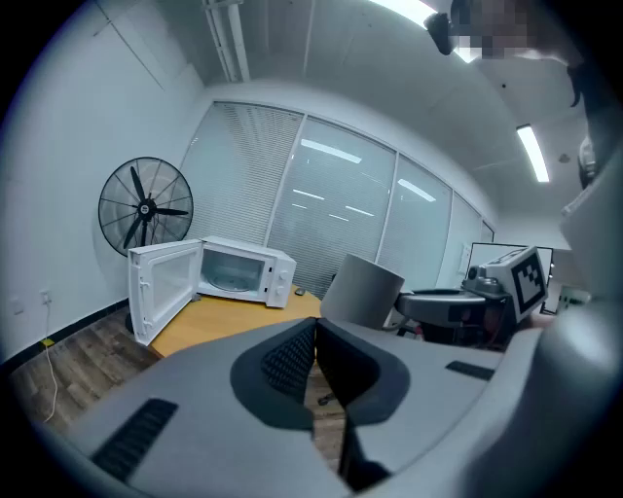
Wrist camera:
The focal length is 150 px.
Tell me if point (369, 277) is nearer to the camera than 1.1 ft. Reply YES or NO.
YES

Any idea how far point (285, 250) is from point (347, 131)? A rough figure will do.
5 ft

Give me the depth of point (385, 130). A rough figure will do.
5 ft

